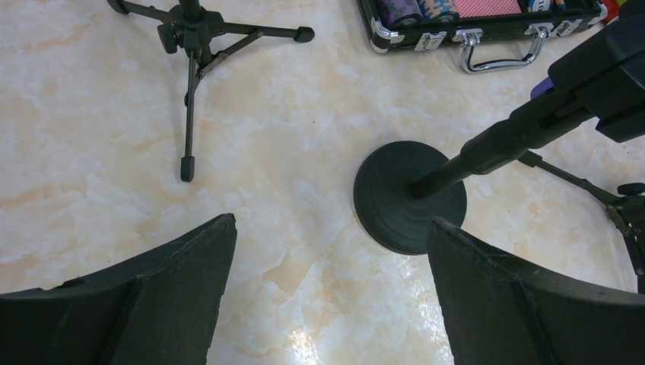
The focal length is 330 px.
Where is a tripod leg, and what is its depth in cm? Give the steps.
Pixel: (186, 172)
Endpoints: (187, 181), (189, 51)
Size in the image = √((189 − 187)² + (181 − 51)²) = 130 px
Actual size ≈ 10.6 cm
Distance from the camera = focal length × actual size ÷ size in the image = 330 × 10.6 ÷ 130 = 26.9 cm
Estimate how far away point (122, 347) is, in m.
0.070
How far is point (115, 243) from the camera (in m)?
0.263
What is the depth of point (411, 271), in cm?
29.9
